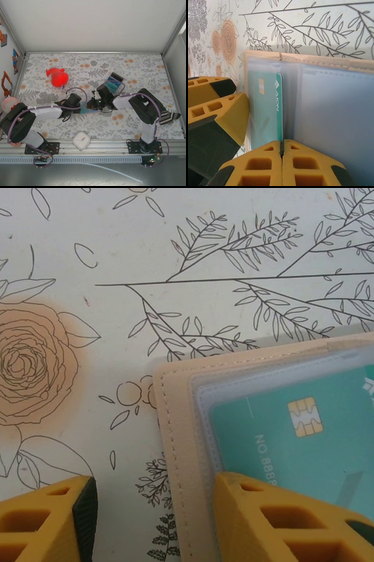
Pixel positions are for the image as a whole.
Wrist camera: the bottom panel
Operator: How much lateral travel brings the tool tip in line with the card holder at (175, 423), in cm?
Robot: 0.7 right
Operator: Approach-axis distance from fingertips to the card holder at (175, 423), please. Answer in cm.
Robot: 1.5
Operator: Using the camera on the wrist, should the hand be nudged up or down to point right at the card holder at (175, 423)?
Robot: up
